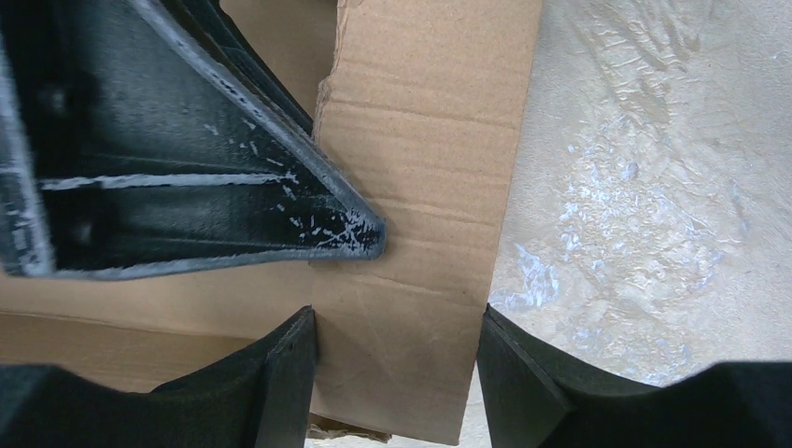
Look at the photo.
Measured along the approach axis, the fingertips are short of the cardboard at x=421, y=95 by 2.6 centimeters.
